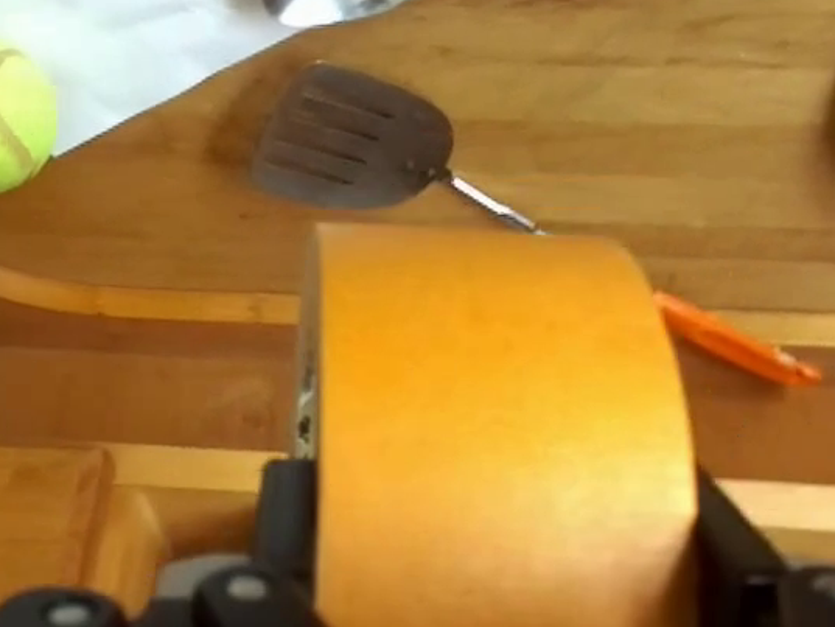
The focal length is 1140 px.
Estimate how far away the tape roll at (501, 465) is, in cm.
14.5
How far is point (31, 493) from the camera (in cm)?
41.9
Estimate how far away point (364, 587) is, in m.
0.14
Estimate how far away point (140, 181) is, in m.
0.53
